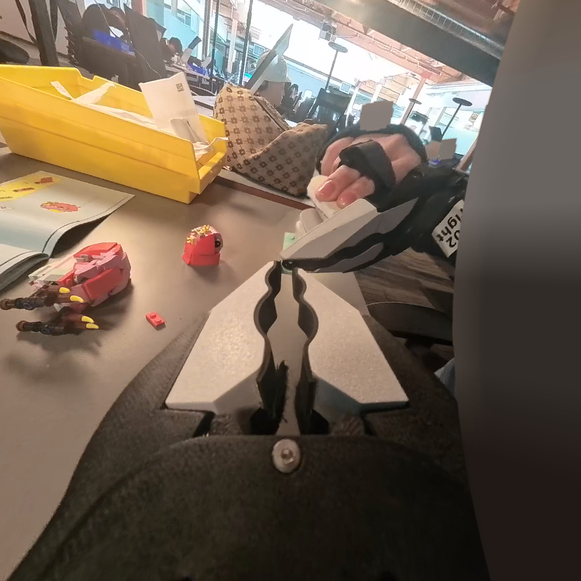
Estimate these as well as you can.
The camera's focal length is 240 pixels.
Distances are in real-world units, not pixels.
- Euclidean distance the spot at 146,259 to the spot at 161,116: 36.7 cm.
- distance the spot at 316,3 to the spot at 213,51: 215.5 cm.
- the spot at 146,259 depth: 27.9 cm.
- distant one of the spot at 159,267, the spot at 316,3: The spot at 316,3.
- sensor-to-spot at 213,51 distance: 455.6 cm.
- depth of the spot at 72,395: 15.6 cm.
- spatial distance the spot at 75,30 to the spot at 159,267: 400.7 cm.
- the spot at 161,116 distance from viewpoint: 47.0 cm.
